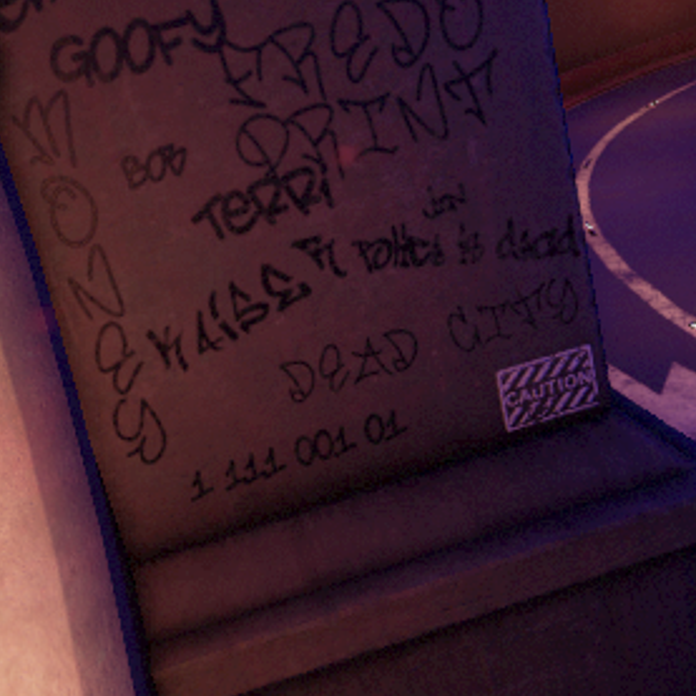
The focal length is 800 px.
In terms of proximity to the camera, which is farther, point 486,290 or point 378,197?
point 486,290

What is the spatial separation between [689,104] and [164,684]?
3988 cm

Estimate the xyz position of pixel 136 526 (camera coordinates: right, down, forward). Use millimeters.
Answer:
(-1878, 1510, 7080)

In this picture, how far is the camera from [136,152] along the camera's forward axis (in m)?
5.98

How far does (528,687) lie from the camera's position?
8216mm

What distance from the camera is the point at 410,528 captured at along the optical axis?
749 cm

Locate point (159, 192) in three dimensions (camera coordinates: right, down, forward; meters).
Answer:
(-1.52, -1.25, 6.14)

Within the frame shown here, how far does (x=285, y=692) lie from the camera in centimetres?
752

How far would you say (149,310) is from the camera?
6448 mm

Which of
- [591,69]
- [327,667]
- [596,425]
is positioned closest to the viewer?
[327,667]

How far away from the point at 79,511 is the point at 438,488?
3.74 meters

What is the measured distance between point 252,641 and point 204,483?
4.23 ft

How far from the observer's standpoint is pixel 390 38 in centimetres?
624

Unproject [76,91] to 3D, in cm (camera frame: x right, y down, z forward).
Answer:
(-208, -196, 569)

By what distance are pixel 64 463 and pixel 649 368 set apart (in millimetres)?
15619

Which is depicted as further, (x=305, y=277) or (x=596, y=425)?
(x=596, y=425)

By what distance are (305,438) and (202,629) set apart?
1788 mm

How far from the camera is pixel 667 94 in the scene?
42966mm

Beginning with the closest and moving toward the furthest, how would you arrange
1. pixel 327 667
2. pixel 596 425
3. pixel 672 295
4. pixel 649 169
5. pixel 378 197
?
pixel 378 197 → pixel 327 667 → pixel 596 425 → pixel 672 295 → pixel 649 169

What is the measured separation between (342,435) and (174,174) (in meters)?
2.75

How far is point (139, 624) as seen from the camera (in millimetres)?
6811

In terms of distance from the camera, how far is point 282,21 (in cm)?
595
